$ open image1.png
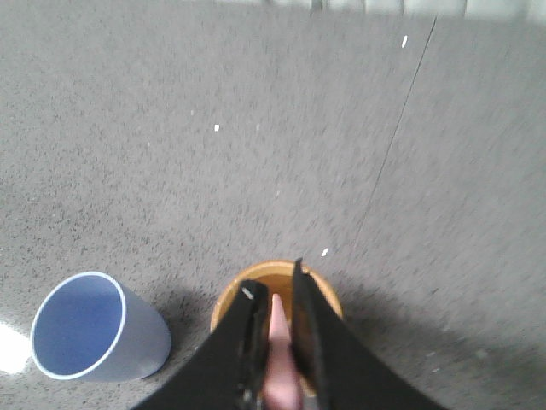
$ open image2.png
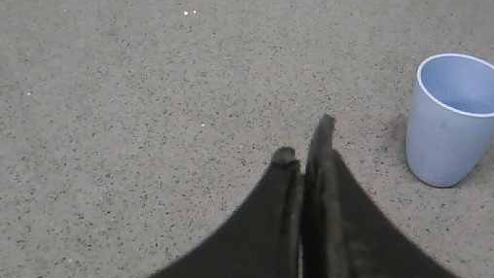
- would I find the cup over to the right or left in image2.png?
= right
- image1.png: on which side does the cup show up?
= left
